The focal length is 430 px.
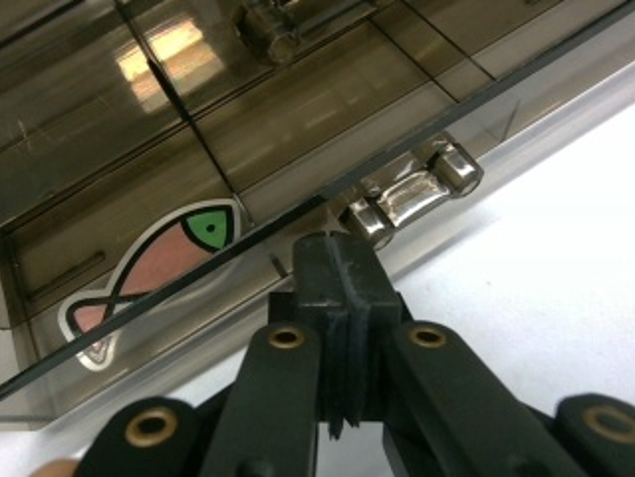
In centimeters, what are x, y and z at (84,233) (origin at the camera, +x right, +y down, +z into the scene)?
(-7.7, -0.2, 13.8)

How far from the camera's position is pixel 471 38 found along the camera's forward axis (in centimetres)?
14.6

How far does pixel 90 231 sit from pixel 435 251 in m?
0.11

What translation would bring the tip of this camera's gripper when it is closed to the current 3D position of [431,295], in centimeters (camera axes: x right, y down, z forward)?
(2.8, 0.8, 0.6)

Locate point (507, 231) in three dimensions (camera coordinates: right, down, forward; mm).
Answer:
(53, -2, 125)

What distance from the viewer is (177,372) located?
0.329ft

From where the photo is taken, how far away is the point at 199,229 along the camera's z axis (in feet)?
0.37

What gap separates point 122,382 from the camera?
0.10 m

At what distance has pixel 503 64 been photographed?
5.54 inches

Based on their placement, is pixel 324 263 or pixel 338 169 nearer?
pixel 324 263

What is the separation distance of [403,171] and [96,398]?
90 mm

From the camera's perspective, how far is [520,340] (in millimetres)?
113

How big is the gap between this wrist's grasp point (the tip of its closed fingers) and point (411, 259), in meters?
0.03

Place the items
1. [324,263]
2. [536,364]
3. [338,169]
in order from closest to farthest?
1. [324,263]
2. [536,364]
3. [338,169]

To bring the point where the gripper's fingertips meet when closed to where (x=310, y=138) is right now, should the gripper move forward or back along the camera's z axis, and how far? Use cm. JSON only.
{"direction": "forward", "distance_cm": 2.7}

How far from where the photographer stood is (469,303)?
118 mm

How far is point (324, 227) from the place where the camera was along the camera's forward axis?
10.0cm

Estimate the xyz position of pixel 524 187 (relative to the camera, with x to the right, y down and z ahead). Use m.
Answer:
(0.061, -0.015, 0.130)

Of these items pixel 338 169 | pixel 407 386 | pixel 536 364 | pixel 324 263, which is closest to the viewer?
pixel 407 386

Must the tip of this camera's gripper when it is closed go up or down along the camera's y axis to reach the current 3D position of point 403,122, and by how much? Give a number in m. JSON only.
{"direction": "up", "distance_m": 0.044}

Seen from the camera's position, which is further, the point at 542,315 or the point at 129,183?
the point at 129,183

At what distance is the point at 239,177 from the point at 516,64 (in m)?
0.10

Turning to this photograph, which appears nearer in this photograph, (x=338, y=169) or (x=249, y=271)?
(x=249, y=271)

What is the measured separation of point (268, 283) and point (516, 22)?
12.1 centimetres

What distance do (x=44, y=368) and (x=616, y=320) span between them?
133 mm

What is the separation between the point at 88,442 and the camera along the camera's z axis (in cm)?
9.8
